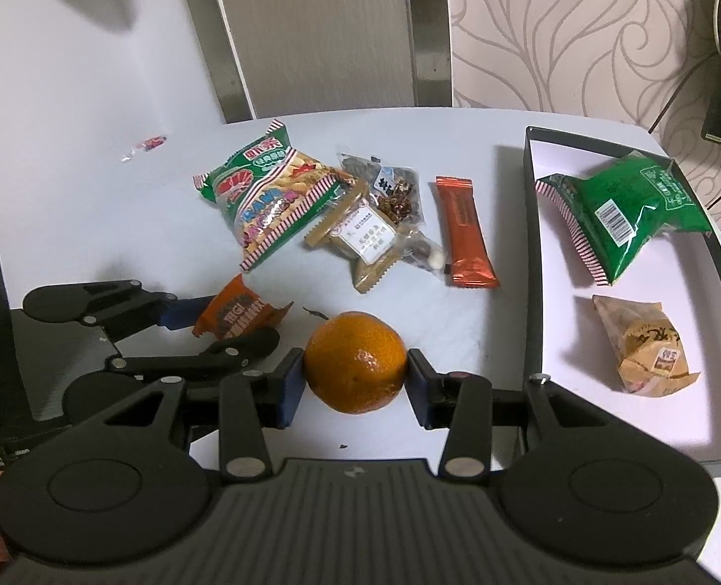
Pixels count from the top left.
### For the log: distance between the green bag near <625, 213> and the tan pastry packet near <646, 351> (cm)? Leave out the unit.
10.3

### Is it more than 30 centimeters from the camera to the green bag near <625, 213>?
No.

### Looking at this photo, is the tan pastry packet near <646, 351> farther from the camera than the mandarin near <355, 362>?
Yes.

